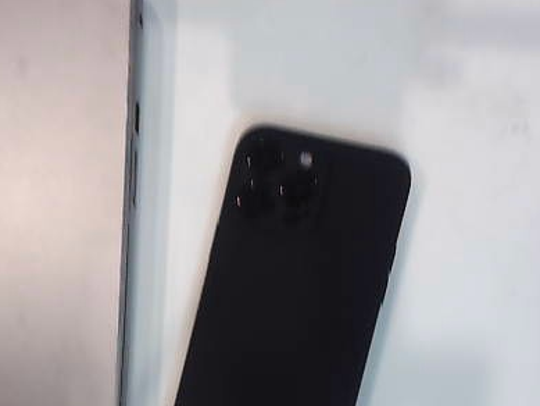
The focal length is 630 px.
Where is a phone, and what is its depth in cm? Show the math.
Location: (314, 206)
Edge pixels: (201, 295), (372, 335)
Size in the image = sqrt((372 - 201)^2 + (335 - 295)^2) = 176 px
Actual size ≈ 7.9 cm
Depth = focal length * actual size / size in the image = 630 * 7.9 / 176 = 28.3 cm
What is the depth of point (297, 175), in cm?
28.2
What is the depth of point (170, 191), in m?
0.305
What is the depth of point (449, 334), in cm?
28.2
